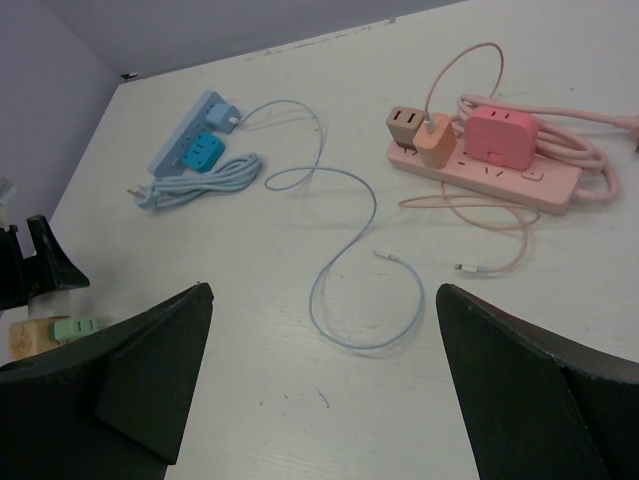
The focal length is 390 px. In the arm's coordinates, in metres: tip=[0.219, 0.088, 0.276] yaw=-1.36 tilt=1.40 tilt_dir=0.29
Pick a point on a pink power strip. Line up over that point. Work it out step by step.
Pink power strip: pixel (544, 187)
Going straight down, the gripper lands at: (444, 391)
Gap right in the image ≈ 0.124 m
Gap up in the image ≈ 0.172 m
Image right, in the arm's axes = (cos(yaw), sin(yaw)) = (cos(-1.36), sin(-1.36)) = (0.209, -0.978)
Image up, in the arm's axes = (-sin(yaw), cos(yaw)) = (0.978, 0.209)
Move = gap right × image right + gap up × image up = 0.124 × (0.209, -0.978) + 0.172 × (0.978, 0.209) = (0.194, -0.085) m
New position = tip + move = (0.219, 0.088) + (0.194, -0.085) = (0.413, 0.003) m
Distance to move = √(0.194² + (-0.085)²) = 0.212 m
Already lined up (within 0.02 m)? 0.212 ≥ 0.02, so no
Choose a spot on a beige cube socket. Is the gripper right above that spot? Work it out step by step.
Beige cube socket: pixel (404, 120)
Going straight down, the gripper lands at: (444, 391)
Gap right in the image ≈ 0.008 m (measured parallel to the ground, though from here the point appears left of the landing spot)
Gap up in the image ≈ 0.263 m
Image right, in the arm's axes = (cos(yaw), sin(yaw)) = (cos(-1.36), sin(-1.36)) = (0.209, -0.978)
Image up, in the arm's axes = (-sin(yaw), cos(yaw)) = (0.978, 0.209)
Move = gap right × image right + gap up × image up = 0.008 × (0.209, -0.978) + 0.263 × (0.978, 0.209) = (0.259, 0.047) m
New position = tip + move = (0.219, 0.088) + (0.259, 0.047) = (0.478, 0.135) m
Distance to move = √(0.259² + 0.047²) = 0.263 m
Lined up (within 0.02 m)? 0.263 ≥ 0.02, so no
